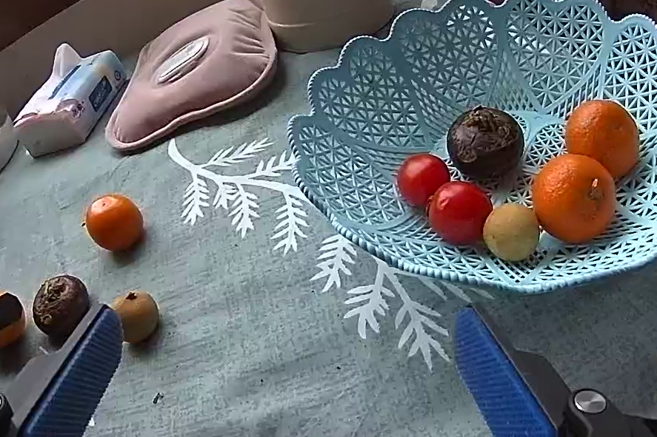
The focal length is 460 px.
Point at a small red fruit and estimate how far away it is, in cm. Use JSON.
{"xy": [458, 207], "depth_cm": 19.0}
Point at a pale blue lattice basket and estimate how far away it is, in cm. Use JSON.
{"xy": [537, 54], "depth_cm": 24.7}
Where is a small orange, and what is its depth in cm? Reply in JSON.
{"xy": [574, 200], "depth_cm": 15.7}
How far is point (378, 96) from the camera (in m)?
0.267
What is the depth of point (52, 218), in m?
0.352
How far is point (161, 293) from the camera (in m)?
0.249
